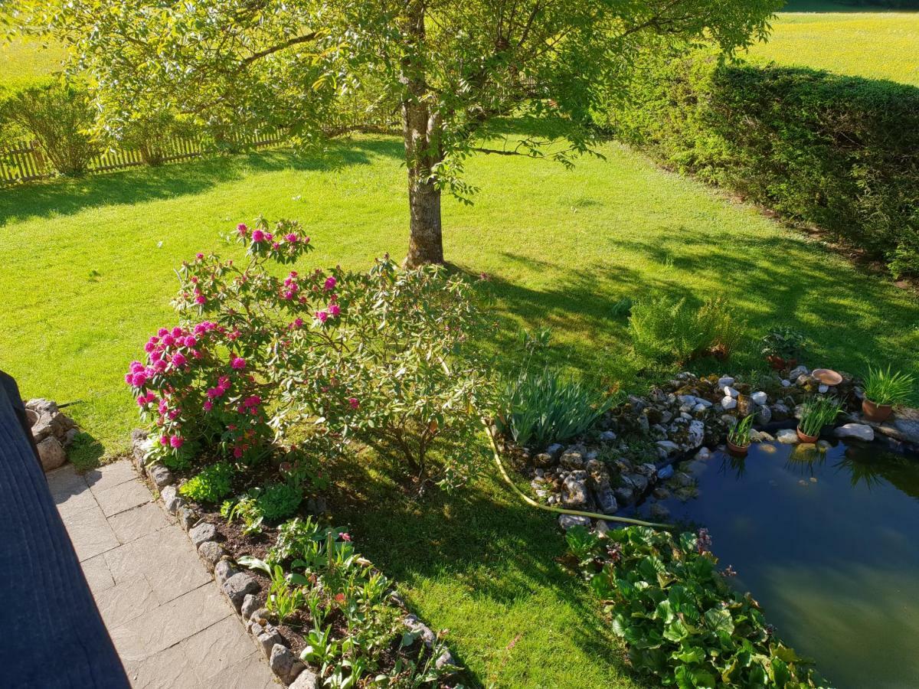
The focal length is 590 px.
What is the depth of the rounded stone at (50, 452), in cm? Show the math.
Edges: (47, 437), (59, 467)
Actual span ≈ 27.7 cm
Apparent span = sqrt((59 - 47)^2 + (467 - 437)^2) = 32 px
Distance from the camera = focal length * actual span / apparent span = 590 * 27.7 / 32 = 510.7 cm
